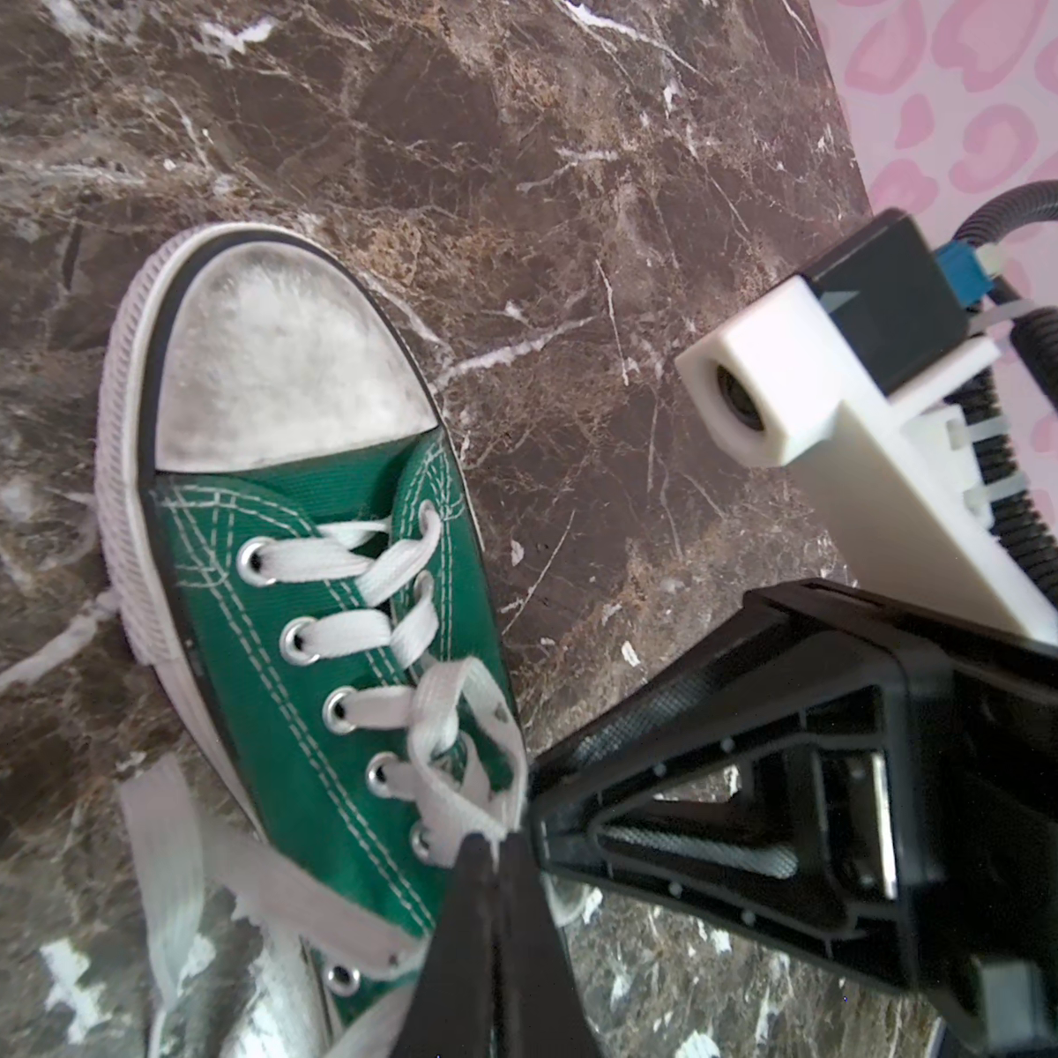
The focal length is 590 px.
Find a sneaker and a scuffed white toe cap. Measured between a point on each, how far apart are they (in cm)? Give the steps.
Sneaker: pixel (279, 490), depth ≈ 12.7 cm
Scuffed white toe cap: pixel (292, 380), depth ≈ 13.1 cm
Offset across the image ≈ 2.3 cm
Depth offset = 13.1 - 12.7 = 0.4 cm
Distance = √(offset across the image² + depth offset²) = √(2.3² + 0.4²) = 2.3 cm
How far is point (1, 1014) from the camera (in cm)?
11.7
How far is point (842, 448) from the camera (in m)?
0.124
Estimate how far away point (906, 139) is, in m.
0.539
